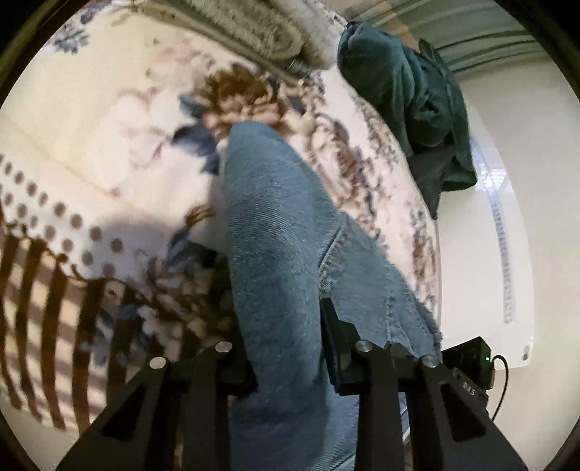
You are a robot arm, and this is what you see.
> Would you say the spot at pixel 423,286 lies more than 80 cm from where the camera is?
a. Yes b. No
b. No
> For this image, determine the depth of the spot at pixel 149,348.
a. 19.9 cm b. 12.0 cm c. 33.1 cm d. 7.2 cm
b. 12.0 cm
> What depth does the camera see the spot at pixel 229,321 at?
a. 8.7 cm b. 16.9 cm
b. 16.9 cm
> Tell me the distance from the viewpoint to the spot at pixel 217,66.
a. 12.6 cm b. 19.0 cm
b. 19.0 cm
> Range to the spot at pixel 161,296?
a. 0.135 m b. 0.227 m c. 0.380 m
a. 0.135 m
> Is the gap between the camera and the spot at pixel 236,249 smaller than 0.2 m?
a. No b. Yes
b. Yes
